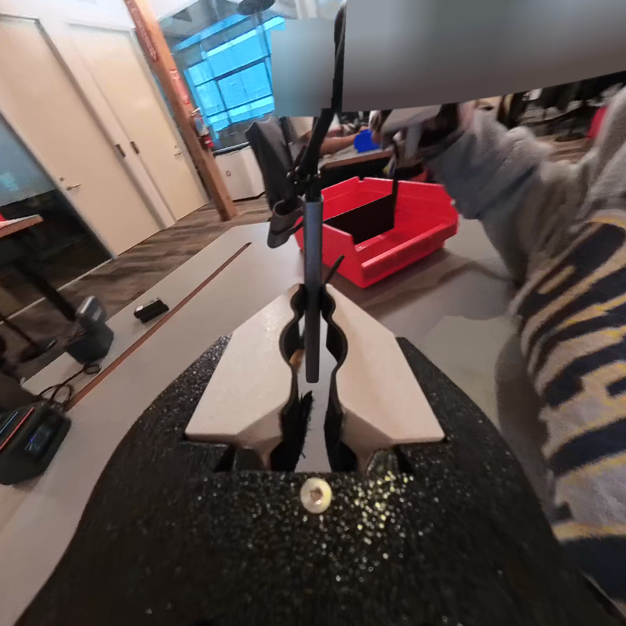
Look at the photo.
The distance from the camera to the spot at pixel (592,503) is 4.8 inches.
Between the spot at pixel (127,283) and the spot at pixel (505,513), the one that comes first in depth is the spot at pixel (505,513).
The spot at pixel (72,395) is at a depth of 15.9 inches.
The distance between the camera and the spot at pixel (223,388) comes out to 3.0 inches.
